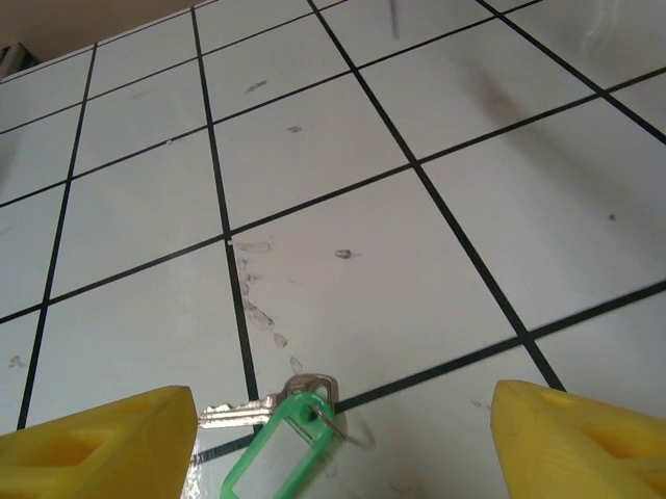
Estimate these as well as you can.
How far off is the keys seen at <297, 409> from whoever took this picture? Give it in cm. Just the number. 14.4
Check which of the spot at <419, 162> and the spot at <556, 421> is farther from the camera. spot at <419, 162>
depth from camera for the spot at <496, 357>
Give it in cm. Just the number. 14.3
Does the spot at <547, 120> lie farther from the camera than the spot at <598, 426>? yes
